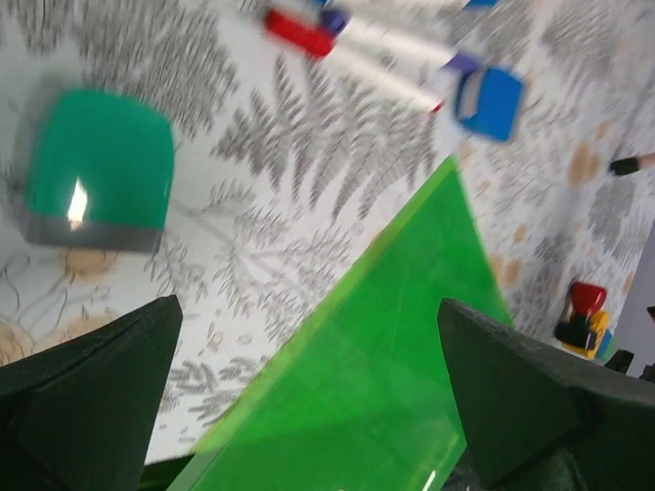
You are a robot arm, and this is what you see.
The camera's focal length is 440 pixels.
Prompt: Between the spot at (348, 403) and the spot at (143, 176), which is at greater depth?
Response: the spot at (348, 403)

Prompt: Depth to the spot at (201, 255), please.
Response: 19.5 centimeters

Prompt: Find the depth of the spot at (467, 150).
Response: 31.3 centimeters

